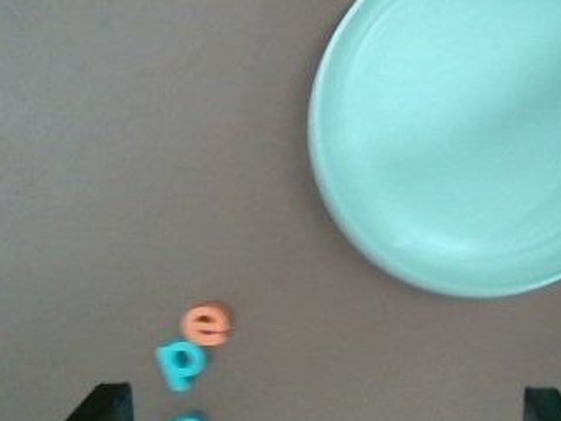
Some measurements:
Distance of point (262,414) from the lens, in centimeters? 44.5 centimeters from the camera.
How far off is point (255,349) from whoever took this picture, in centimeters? I'd say 43.1 centimeters.
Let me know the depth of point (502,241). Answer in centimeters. It's about 39.0 centimeters away.
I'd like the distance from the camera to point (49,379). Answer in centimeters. Its depth is about 44.7 centimeters.
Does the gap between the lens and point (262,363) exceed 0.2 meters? yep
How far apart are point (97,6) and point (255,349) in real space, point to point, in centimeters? The distance is about 22.0 centimeters.
